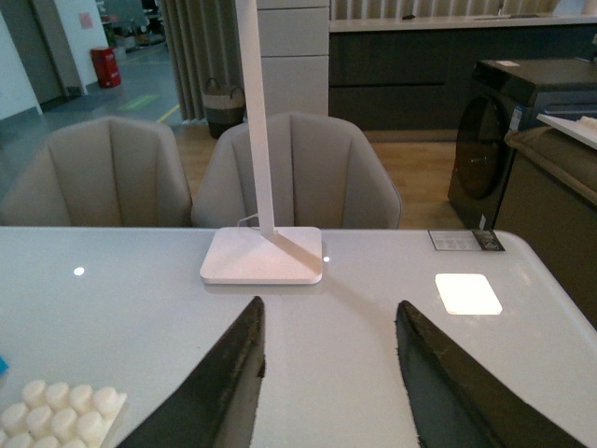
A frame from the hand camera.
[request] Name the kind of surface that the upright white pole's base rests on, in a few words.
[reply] a white tabletop
[request] Camera distance of the white desk lamp at (261, 254)? (in centimeters) Digits only.
[reply] 71.3
[request] From the camera's viewpoint, is the spot at pixel (111, 120) closer in than the spot at pixel (0, 334)?
[reply] nope
[request] camera distance: the spot at pixel (360, 203) less than the spot at pixel (227, 250)?
[reply] nope
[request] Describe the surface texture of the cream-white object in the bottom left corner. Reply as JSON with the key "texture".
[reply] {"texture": "rows of rounded bumps"}
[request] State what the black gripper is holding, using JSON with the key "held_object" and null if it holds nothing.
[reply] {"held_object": null}
[request] Quick check: how far is the white desk lamp at (261, 254) from the spot at pixel (247, 269)? (in centimeters) Digits only.
[reply] 4.9
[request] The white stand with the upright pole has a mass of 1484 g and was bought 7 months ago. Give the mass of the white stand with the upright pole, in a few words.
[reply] 1484 g
